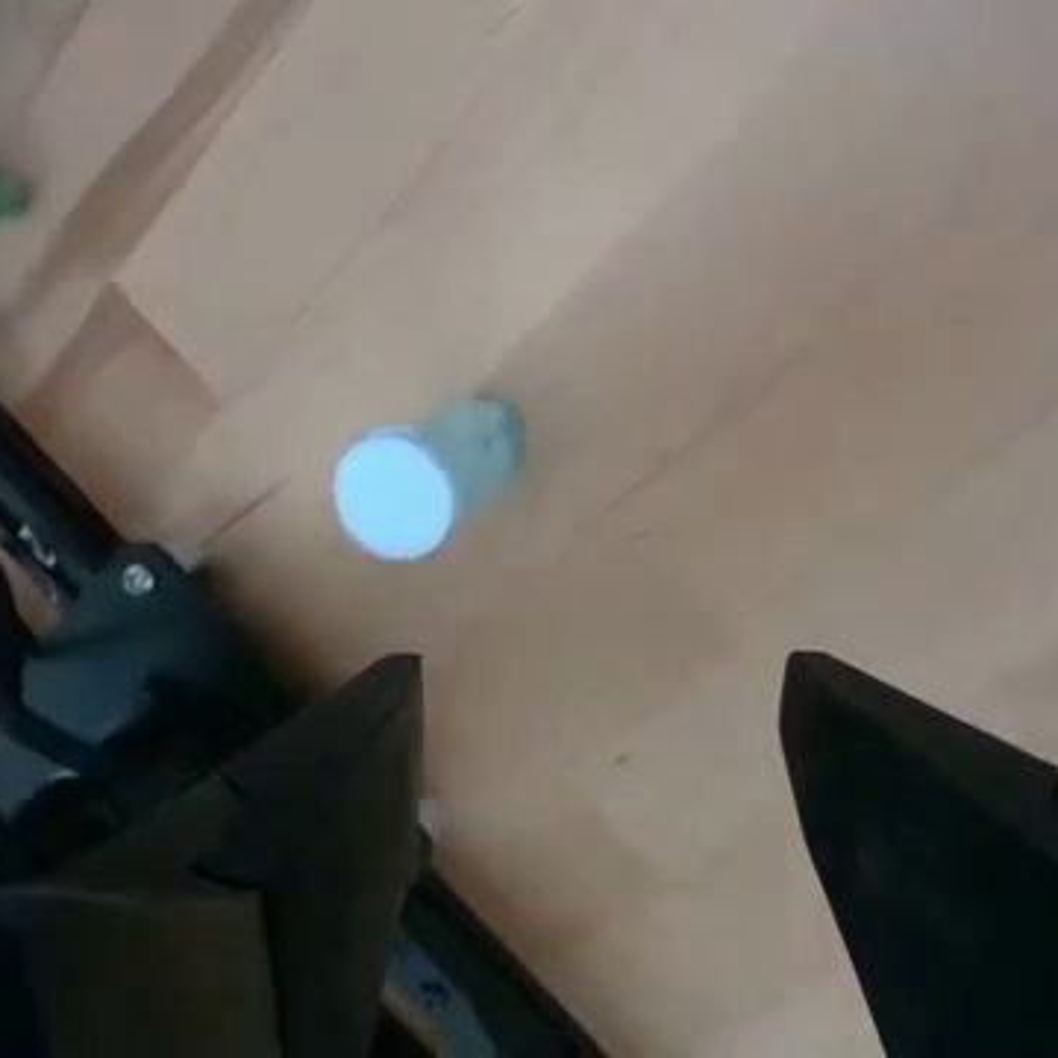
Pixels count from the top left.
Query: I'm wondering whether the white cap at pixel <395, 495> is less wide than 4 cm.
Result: Yes
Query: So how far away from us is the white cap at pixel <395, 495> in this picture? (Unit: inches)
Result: 7.6
